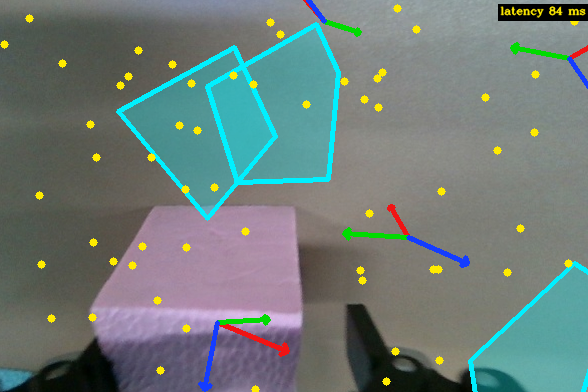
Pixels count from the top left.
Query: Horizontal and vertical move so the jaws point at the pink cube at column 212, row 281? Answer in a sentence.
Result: The offset is 0.7 centimetres to the left and 3.1 centimetres up.
